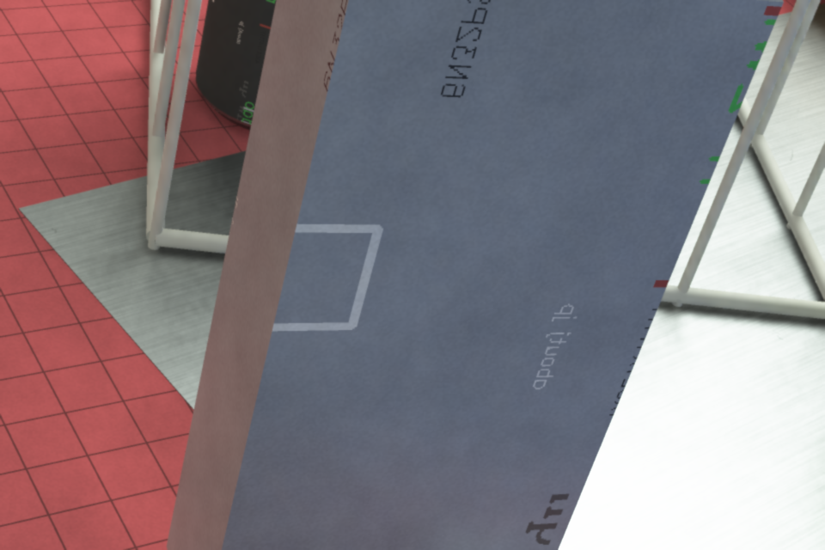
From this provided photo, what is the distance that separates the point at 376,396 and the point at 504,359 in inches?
1.07

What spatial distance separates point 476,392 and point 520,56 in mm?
82

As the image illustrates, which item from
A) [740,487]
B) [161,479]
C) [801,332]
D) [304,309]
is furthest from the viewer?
[801,332]

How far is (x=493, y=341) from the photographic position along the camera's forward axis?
335 mm

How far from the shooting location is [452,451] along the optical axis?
0.354 m

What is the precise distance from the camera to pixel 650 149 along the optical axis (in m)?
0.314

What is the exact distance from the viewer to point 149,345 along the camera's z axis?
0.461 meters

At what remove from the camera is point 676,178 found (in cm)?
32.0

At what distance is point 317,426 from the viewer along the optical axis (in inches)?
13.28

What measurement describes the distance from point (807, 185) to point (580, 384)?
9.75 inches

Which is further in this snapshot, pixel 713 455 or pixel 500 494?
pixel 713 455

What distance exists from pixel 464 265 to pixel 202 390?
80 millimetres

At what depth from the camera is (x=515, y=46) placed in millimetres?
289

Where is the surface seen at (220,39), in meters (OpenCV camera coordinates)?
(-0.062, -0.076, 0.539)

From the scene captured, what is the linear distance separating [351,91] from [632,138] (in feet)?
0.188

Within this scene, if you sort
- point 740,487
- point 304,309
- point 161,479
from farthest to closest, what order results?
1. point 740,487
2. point 161,479
3. point 304,309

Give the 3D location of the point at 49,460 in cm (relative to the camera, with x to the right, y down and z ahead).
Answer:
(-9.1, 4.7, 42.0)

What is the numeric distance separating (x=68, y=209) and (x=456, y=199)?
0.221m

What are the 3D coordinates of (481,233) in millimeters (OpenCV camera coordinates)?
(13, -8, 315)

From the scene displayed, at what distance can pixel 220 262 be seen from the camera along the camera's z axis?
49.6 centimetres

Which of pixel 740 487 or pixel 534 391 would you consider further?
pixel 740 487

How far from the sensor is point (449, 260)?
31.8 cm
